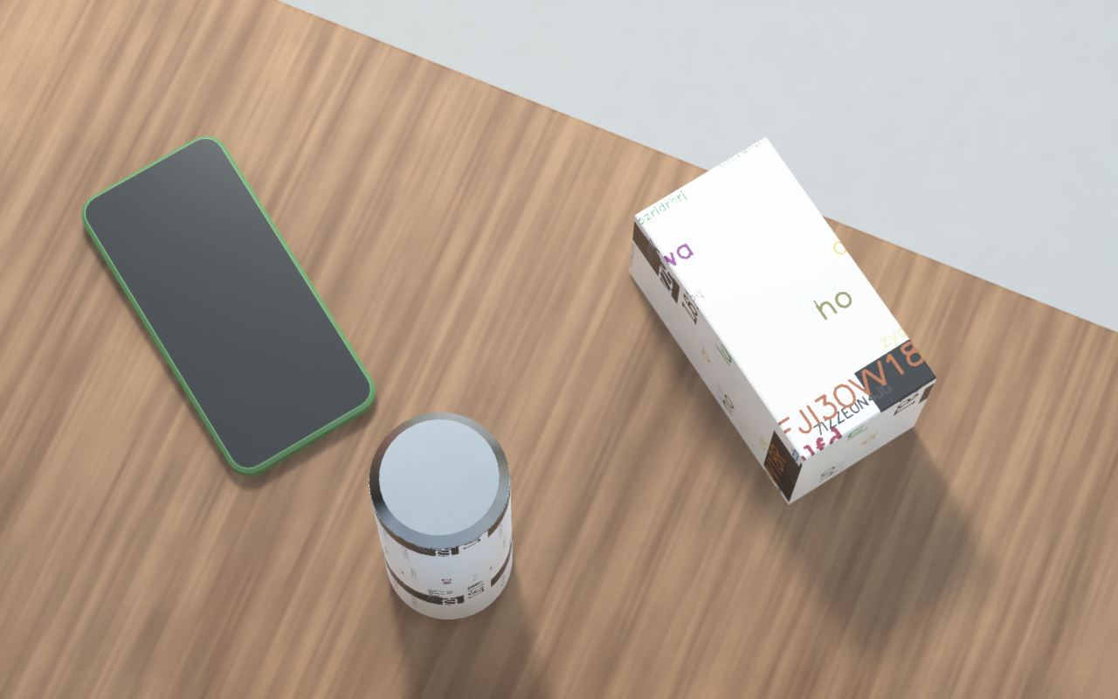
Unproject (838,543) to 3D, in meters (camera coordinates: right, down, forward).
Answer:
(0.118, 0.082, 1.151)

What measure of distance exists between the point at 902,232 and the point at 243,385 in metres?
0.904

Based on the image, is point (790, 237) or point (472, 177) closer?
point (790, 237)

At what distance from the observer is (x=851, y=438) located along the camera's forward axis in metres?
1.105

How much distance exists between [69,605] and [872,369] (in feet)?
1.143

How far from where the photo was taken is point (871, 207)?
1980 mm

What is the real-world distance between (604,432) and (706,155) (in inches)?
33.44

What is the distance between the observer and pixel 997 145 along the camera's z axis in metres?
1.996

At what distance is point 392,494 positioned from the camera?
1017 millimetres

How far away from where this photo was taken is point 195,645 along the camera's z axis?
1135 millimetres

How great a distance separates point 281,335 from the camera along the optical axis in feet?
3.834

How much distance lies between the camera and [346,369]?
1164 millimetres

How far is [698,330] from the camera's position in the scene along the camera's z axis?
1.130 meters

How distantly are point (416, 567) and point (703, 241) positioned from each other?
18.3 centimetres

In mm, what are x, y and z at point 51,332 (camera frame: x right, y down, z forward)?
(-220, -7, 1177)
